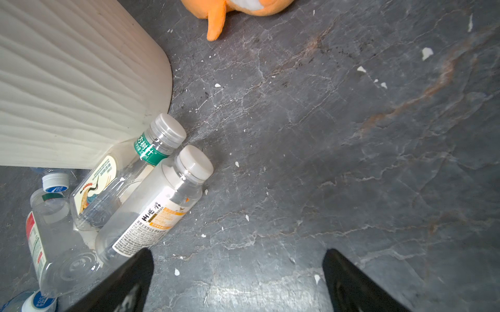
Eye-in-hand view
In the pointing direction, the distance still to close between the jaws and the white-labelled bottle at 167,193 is 7.6 cm.
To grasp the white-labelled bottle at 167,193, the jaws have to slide left.
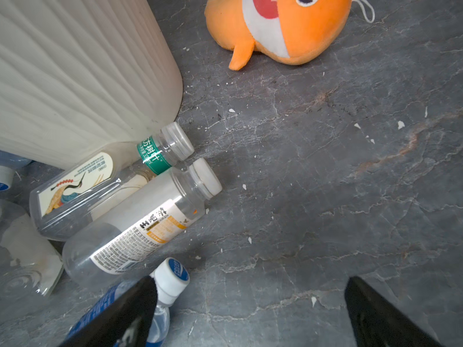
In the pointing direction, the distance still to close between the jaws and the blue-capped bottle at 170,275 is 5.0 cm.
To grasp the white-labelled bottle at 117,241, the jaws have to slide left.
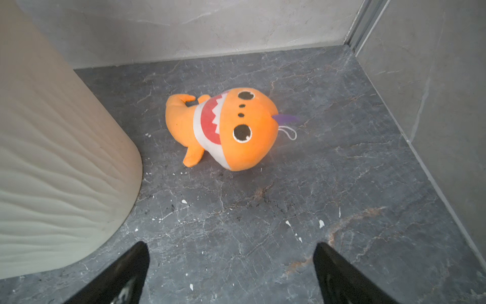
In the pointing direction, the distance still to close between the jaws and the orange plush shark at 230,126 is 14.7 cm.
